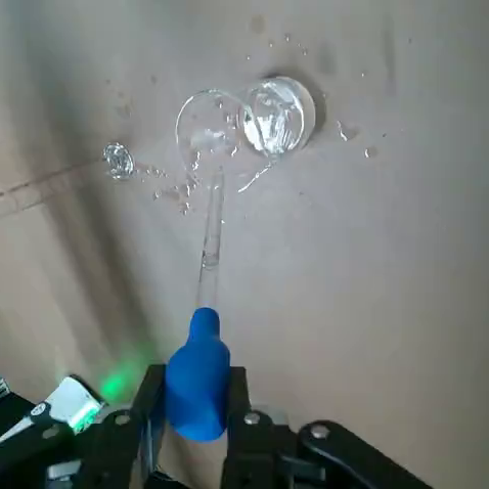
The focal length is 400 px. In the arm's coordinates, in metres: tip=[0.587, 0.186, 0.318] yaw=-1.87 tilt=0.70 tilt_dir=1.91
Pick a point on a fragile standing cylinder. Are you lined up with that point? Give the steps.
Fragile standing cylinder: at (36, 191)
Going straight down, the gripper lands at: (393, 167)
Gap right in the picture ≈ -0.382 m
Gap up in the picture ≈ -0.057 m
Picture right, in the arm's axes = (cos(yaw), sin(yaw)) = (cos(-1.87), sin(-1.87)) = (-0.295, -0.956)
Picture up, in the arm's axes = (-sin(yaw), cos(yaw)) = (0.956, -0.295)
Move = gap right × picture right + gap up × picture up = -0.382 × (-0.295, -0.956) + (-0.057) × (0.956, -0.295) = (0.058, 0.382) m
Target = tip + move = (0.587, 0.186) + (0.058, 0.382) = (0.645, 0.568) m
Distance to move = √(0.058² + 0.382²) = 0.386 m
Lined up (within 0.02 m)? 0.386 ≥ 0.02, so no
